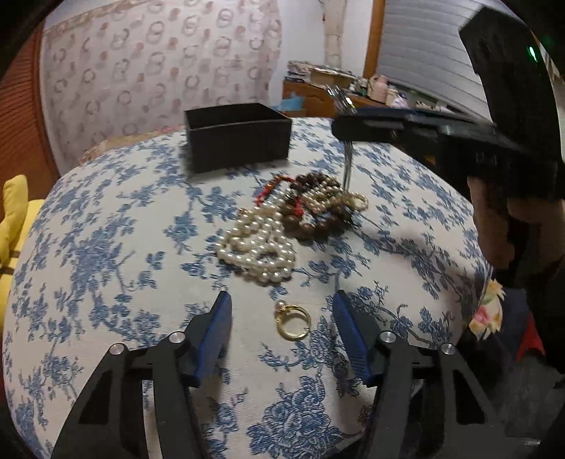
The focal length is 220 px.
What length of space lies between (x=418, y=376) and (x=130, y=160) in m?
0.40

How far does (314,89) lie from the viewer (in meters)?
1.59

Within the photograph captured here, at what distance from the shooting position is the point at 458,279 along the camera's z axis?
6.29 inches

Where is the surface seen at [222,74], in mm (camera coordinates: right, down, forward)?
(-560, -1562, 1555)

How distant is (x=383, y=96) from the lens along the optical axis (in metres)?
1.30

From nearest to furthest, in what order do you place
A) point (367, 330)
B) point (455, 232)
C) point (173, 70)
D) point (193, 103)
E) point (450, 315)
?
point (367, 330) < point (450, 315) < point (455, 232) < point (173, 70) < point (193, 103)

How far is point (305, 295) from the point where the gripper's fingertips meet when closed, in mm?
20

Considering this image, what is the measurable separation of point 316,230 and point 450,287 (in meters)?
0.14

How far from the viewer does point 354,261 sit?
6.57 inches

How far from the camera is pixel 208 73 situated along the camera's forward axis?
1483 mm

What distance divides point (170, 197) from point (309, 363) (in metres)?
0.20

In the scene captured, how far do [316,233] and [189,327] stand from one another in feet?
0.41

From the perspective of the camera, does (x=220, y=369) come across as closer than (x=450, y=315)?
Yes

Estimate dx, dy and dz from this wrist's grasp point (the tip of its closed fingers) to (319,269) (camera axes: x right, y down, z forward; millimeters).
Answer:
(28, -13, 28)

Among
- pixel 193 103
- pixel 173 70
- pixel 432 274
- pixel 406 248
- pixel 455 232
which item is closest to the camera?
pixel 432 274

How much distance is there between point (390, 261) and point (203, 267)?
15.2 centimetres

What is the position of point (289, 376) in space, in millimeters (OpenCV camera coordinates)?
(4, 75, 103)

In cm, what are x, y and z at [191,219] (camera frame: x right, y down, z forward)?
(-8.2, -1.9, 18.4)

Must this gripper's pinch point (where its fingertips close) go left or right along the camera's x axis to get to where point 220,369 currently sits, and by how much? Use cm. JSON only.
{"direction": "left", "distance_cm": 3.4}

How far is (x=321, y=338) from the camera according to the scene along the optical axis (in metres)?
0.12

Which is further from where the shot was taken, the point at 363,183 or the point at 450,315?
the point at 363,183

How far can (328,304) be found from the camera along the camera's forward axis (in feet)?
0.45

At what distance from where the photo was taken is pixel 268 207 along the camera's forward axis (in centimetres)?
18.3

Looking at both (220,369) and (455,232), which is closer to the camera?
(220,369)

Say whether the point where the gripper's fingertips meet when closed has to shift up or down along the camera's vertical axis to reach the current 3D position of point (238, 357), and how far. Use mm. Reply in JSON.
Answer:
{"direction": "down", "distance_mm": 31}

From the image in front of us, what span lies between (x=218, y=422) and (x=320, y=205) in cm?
18.9

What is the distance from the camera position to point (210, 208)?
19.6 cm
